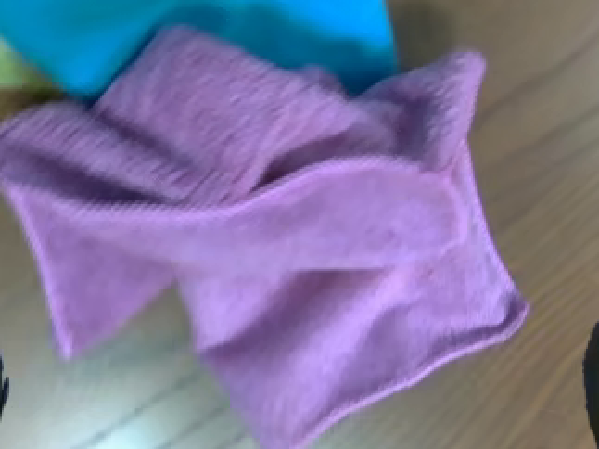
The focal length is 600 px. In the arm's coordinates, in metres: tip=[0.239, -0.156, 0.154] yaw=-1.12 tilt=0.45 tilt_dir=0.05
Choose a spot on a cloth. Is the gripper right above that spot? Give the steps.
Cloth: pixel (249, 188)
Spot straight below the gripper: (225, 249)
Error right in the image ≈ 0.007 m
Error up in the image ≈ 0.021 m
Image right, in the arm's axes = (cos(yaw), sin(yaw)) = (cos(-1.12), sin(-1.12)) = (0.436, -0.900)
Image up, in the arm's axes = (-sin(yaw), cos(yaw)) = (0.900, 0.436)
Move = error right · image right + error up · image up = 0.007 · (0.436, -0.900) + 0.021 · (0.900, 0.436) = (0.022, 0.003) m
New position = tip + move = (0.239, -0.156) + (0.022, 0.003) = (0.261, -0.153) m
Length of the move = √(0.022² + 0.003²) = 0.022 m
Lined up (within 0.02 m)? 0.022 ≥ 0.02, so no
